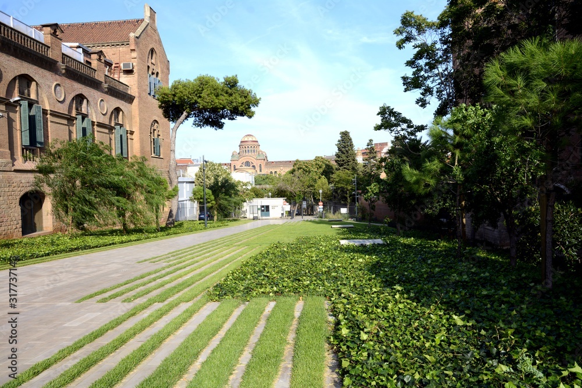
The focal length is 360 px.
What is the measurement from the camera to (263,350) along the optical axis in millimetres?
4770

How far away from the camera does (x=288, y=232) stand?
79.6ft

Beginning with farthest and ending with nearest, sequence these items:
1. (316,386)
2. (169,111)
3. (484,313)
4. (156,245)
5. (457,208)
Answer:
(169,111), (156,245), (457,208), (484,313), (316,386)

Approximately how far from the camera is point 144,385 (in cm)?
390

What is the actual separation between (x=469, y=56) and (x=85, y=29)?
121 ft

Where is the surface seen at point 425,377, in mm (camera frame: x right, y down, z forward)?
(1406, 1914, 3707)

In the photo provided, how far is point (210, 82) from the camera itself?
30828 millimetres

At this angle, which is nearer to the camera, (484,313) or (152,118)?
(484,313)

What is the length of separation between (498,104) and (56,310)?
8935mm

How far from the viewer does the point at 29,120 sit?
19906mm

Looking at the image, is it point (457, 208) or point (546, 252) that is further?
point (457, 208)

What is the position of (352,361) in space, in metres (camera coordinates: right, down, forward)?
(0.74, 1.99, 4.23)

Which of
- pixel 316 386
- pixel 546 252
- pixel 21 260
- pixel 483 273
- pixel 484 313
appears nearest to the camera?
pixel 316 386

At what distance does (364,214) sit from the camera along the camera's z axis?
3712cm

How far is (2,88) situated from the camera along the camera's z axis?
1842cm

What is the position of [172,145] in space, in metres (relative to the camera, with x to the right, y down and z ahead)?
(-10.42, -4.30, 31.25)

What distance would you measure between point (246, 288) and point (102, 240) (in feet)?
44.0

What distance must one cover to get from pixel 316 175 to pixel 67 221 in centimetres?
4514

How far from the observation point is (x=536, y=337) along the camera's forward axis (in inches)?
175

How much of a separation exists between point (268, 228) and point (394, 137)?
14341 millimetres

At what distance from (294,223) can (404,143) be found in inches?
841

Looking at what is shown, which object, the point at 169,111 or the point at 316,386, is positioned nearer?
the point at 316,386

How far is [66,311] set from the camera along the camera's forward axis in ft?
22.2
